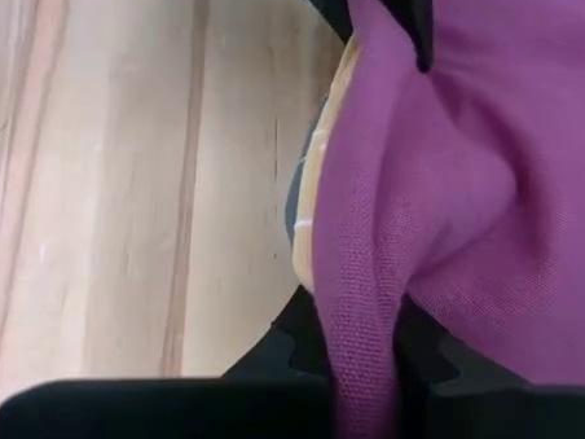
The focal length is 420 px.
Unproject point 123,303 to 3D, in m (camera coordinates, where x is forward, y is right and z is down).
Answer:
(0.183, -0.072, 0.036)

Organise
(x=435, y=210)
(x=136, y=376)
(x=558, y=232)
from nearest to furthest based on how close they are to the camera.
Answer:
(x=435, y=210), (x=558, y=232), (x=136, y=376)

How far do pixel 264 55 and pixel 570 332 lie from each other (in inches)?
6.33

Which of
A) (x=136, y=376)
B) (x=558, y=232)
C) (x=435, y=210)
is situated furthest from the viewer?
(x=136, y=376)

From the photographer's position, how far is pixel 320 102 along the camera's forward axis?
18.3 cm

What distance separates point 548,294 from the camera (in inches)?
5.17

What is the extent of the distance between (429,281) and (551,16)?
0.11 meters

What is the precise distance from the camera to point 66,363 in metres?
0.18

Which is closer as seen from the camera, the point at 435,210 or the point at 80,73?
the point at 435,210

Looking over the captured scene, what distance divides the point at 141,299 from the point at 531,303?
0.15 m

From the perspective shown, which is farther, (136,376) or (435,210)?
(136,376)

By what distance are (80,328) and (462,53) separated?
0.629 ft

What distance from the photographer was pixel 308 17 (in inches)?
7.32

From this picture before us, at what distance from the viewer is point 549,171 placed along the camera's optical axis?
0.14 m

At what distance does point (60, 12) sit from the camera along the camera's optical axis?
19.7 centimetres

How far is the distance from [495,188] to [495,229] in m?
0.01

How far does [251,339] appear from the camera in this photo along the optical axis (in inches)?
6.95

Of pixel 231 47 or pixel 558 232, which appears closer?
pixel 558 232

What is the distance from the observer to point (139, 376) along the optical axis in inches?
7.07

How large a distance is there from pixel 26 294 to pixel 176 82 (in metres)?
0.11

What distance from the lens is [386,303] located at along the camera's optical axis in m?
0.08

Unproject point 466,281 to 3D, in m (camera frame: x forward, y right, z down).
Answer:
(0.131, 0.055, 0.020)

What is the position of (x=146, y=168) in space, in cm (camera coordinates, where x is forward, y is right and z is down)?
(18.7, -6.4, -2.2)
